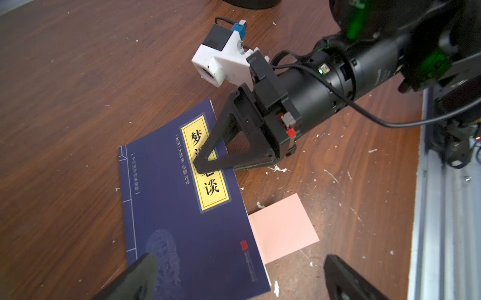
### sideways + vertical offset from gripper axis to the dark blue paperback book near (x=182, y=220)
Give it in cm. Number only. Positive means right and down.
[-5.5, 3.4]

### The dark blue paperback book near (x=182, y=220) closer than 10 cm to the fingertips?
yes

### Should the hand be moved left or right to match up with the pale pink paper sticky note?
right

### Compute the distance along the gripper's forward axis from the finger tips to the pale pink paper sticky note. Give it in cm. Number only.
7.1

